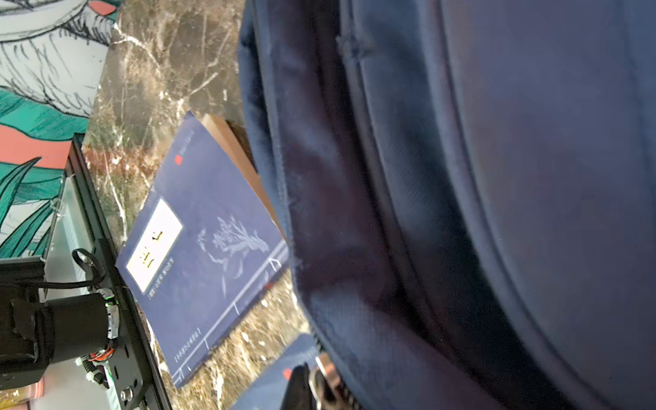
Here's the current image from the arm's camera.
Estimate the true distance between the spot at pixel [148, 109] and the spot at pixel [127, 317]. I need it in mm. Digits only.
222
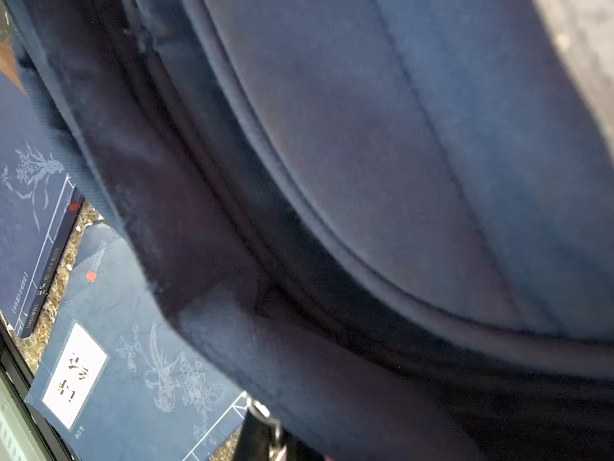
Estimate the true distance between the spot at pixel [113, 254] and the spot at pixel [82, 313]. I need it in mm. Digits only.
53
